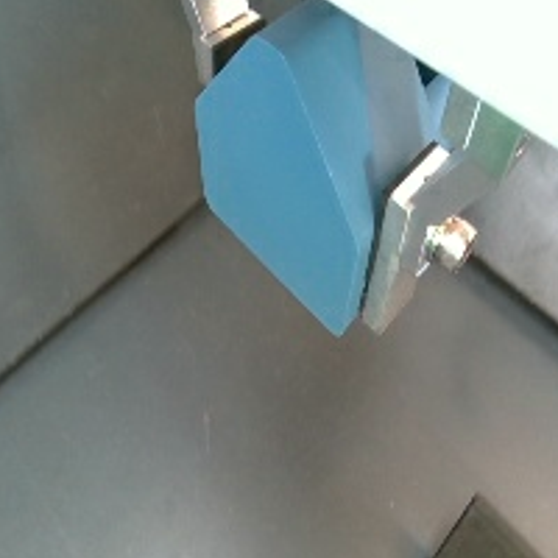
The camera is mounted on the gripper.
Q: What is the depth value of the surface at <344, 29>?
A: Approx. 12.3 centimeters
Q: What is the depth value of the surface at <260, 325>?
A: Approx. 25.9 centimeters
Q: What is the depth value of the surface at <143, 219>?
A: Approx. 26.9 centimeters
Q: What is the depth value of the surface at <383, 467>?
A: Approx. 22.3 centimeters
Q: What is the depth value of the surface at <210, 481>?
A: Approx. 21.5 centimeters
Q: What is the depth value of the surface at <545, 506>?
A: Approx. 21.9 centimeters
